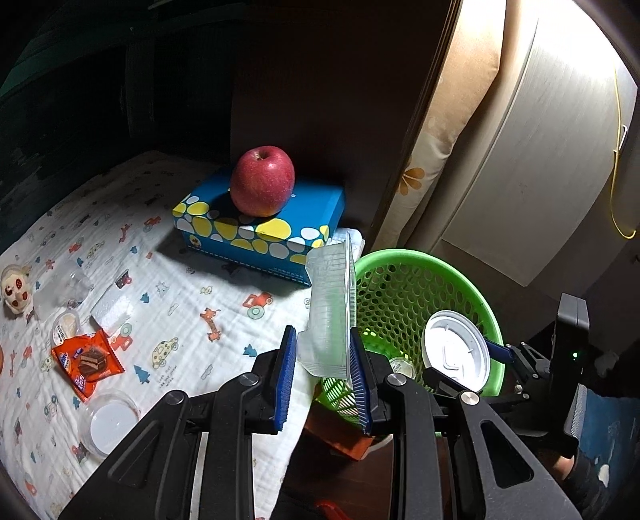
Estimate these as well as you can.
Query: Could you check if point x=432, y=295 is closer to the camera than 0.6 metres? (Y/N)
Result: Y
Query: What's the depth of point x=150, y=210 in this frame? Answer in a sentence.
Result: By my estimate, point x=150, y=210 is 0.410 metres from the camera.
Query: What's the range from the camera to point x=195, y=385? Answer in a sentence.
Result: By my estimate, point x=195, y=385 is 0.238 metres from the camera.
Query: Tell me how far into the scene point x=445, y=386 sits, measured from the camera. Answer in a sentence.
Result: From the viewpoint of this photo, point x=445, y=386 is 0.165 metres away.
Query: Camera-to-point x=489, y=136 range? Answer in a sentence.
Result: By my estimate, point x=489, y=136 is 0.413 metres from the camera.
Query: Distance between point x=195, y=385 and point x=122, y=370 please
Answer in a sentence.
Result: As the crow flies, point x=195, y=385 to point x=122, y=370 is 0.108 metres.
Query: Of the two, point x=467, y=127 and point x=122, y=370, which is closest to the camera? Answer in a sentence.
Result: Of point x=467, y=127 and point x=122, y=370, the lower depth value goes to point x=122, y=370.
